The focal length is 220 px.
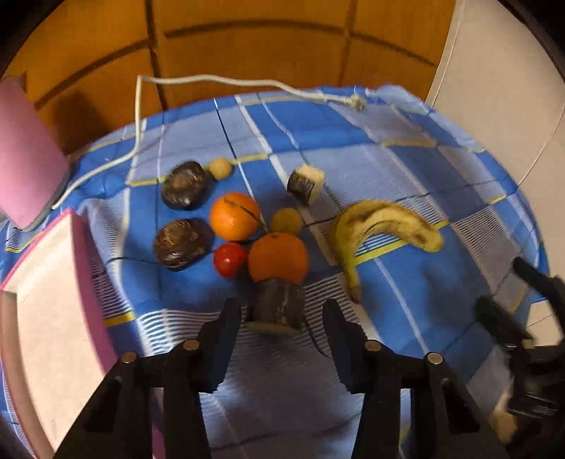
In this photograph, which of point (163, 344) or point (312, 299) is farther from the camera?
point (312, 299)

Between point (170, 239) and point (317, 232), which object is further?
point (317, 232)

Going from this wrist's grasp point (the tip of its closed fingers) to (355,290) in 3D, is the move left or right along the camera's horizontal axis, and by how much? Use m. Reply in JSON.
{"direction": "right", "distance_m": 0.056}

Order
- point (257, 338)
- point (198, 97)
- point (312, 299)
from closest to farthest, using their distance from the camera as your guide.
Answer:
point (257, 338)
point (312, 299)
point (198, 97)

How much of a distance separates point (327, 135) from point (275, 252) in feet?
0.73

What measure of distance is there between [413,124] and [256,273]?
459mm

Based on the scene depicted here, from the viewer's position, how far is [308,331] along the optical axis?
5.47 inches

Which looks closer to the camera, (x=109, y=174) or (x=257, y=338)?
(x=257, y=338)

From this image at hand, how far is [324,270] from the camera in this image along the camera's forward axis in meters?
0.17

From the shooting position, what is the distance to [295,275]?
131 mm

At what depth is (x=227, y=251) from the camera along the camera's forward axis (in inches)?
5.70

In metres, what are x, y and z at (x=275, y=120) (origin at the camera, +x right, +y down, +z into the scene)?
(-0.008, -0.186, 0.282)

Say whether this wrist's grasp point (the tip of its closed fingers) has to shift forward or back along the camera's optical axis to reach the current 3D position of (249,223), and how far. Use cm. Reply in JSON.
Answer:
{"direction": "forward", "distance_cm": 2.8}

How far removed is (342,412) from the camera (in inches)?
4.14

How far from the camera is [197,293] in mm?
145

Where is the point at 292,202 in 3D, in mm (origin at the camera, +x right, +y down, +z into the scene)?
(11, -41, 202)

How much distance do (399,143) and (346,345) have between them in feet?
1.10

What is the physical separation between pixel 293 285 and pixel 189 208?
4.61 inches

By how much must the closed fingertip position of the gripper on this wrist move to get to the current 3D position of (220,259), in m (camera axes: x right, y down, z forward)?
(-0.040, -0.026, 0.013)

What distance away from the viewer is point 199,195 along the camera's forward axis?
0.580ft

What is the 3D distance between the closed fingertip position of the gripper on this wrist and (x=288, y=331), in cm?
2.2

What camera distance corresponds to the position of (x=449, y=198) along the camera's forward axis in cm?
23.1

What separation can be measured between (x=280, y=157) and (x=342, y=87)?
0.35 metres

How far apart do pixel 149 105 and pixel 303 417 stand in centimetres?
48.9

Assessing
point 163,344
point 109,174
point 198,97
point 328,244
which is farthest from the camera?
point 198,97

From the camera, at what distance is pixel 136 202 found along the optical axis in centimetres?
18.4

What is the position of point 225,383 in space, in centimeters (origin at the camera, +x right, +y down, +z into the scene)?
(-3.4, 8.5, 11.2)
